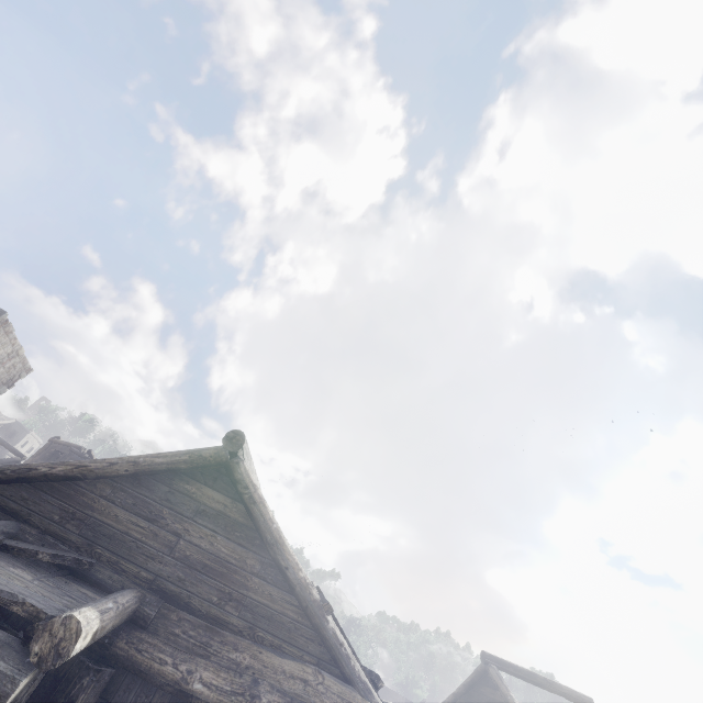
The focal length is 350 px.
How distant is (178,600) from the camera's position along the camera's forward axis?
5723 mm

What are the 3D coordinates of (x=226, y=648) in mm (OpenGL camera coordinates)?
(-1938, -4620, -5465)

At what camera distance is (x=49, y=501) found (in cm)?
601

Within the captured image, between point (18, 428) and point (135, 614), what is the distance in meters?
53.4

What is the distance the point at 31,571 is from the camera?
4762mm

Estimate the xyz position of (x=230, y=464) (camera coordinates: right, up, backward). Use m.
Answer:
(-2.35, -2.18, -6.79)

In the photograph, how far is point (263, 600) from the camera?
19.6 feet

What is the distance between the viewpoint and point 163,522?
6219 millimetres

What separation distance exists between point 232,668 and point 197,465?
3.18 m

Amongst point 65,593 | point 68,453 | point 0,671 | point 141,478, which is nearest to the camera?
point 0,671

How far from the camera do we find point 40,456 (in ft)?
90.6

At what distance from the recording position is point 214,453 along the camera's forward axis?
679cm

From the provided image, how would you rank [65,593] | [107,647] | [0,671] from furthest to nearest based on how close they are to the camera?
[107,647]
[65,593]
[0,671]

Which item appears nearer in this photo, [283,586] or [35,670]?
[35,670]

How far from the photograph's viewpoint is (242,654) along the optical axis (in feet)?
17.9

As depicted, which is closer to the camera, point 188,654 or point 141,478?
point 188,654

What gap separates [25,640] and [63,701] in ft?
6.03

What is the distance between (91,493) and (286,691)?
4.54 metres

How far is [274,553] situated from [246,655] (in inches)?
55.5

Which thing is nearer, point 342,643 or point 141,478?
point 342,643

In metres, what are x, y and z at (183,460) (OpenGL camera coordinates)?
(-3.16, -2.06, -6.63)

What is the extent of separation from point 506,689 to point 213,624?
14408 mm

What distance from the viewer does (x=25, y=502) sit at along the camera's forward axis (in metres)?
5.93
